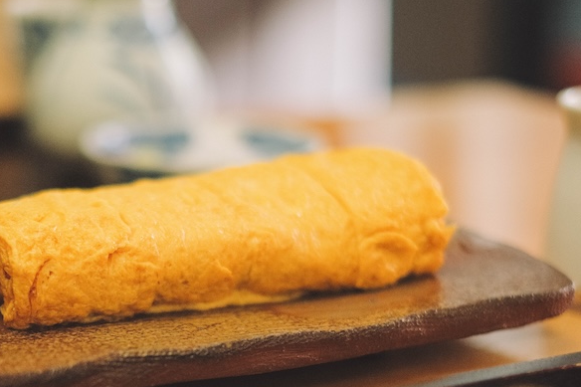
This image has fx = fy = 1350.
between the blue patterned porcelain dish at 186,147 and the tamagoyaki rolled omelette which is further from camera
Answer:
the blue patterned porcelain dish
The blue patterned porcelain dish at 186,147 — how long is it, in m?
Answer:
0.100 m
